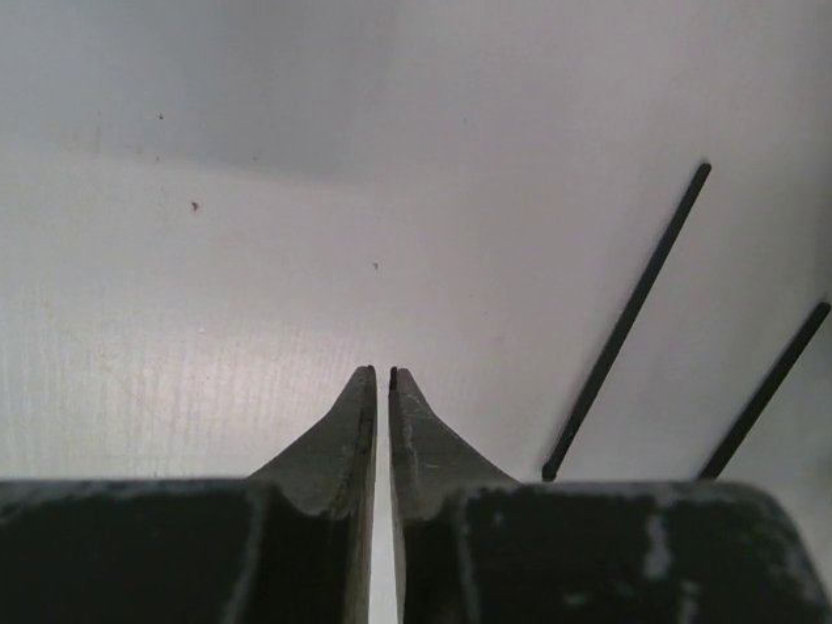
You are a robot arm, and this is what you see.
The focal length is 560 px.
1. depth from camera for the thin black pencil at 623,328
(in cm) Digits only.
26.0
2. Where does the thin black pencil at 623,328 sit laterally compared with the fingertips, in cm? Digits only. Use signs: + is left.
-11.0
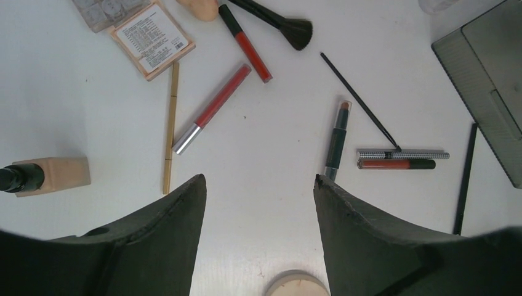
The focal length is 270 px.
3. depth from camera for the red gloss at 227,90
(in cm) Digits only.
31.0
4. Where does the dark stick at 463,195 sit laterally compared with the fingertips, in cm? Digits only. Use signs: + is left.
-27.5
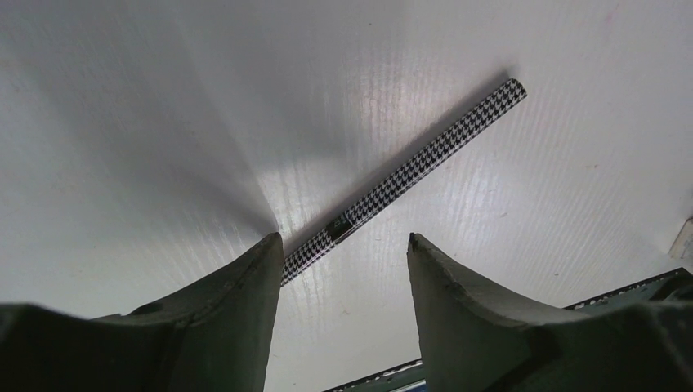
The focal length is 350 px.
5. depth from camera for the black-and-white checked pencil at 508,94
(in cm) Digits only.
13.7
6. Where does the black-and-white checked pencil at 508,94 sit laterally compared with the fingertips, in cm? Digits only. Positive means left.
-6.5
